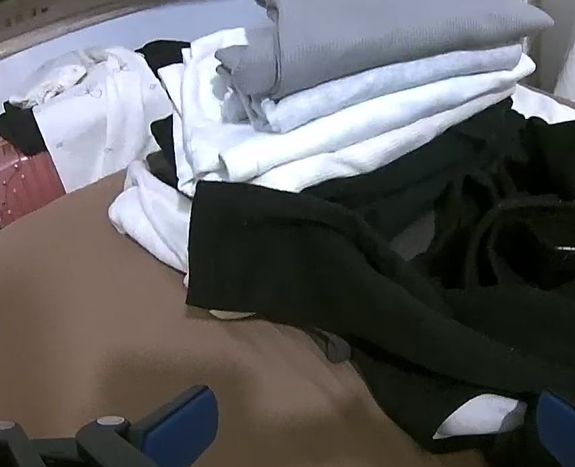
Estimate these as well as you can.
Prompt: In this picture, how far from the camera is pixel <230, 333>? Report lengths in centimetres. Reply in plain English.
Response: From the lens, pixel <230, 333> is about 38.4 cm away.

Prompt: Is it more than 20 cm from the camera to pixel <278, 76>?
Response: yes

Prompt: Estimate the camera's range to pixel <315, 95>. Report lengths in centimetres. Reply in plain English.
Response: The distance from the camera to pixel <315, 95> is 35.3 cm.

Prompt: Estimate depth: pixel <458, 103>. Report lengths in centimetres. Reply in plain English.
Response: From where the picture was taken, pixel <458, 103> is about 41.2 cm away.

